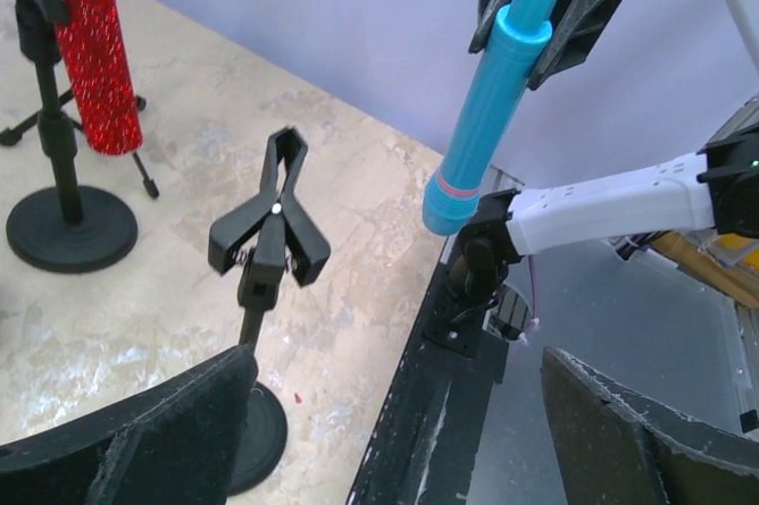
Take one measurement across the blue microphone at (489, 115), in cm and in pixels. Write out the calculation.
True size ≈ 3.1 cm
Endpoints: (463, 104), (508, 123)
Apparent size = √((508 − 463)² + (123 − 104)²) = 49 px
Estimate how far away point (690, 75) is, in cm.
66.8
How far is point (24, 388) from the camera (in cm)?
40.4
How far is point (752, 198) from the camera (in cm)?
39.9
